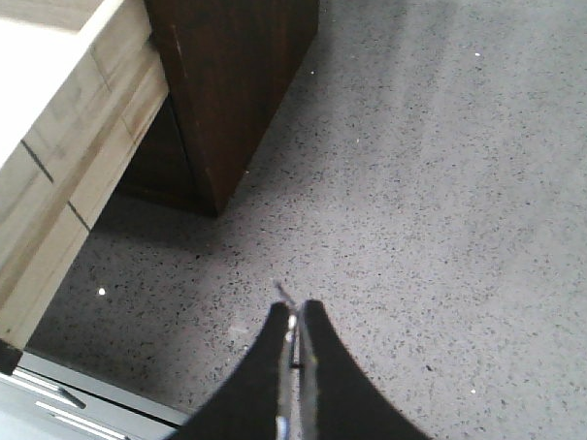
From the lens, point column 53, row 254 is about 186 mm away.
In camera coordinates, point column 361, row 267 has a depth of 318 mm.
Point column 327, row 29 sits 482 mm from the camera.
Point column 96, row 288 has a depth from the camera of 316 mm.
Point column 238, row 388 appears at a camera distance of 78 mm.
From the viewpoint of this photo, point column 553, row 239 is 327 mm away.
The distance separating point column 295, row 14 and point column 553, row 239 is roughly 264 mm.
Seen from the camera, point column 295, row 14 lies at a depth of 392 mm.
